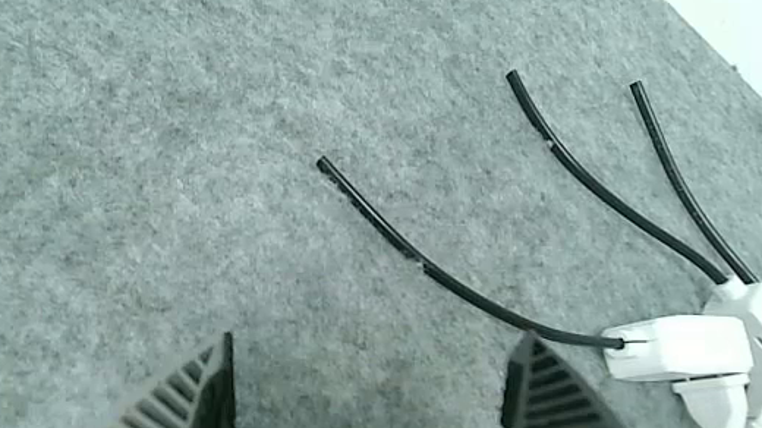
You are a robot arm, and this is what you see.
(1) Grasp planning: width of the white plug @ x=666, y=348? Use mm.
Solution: 22 millimeters.
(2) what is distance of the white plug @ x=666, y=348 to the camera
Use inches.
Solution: 9.1 inches.
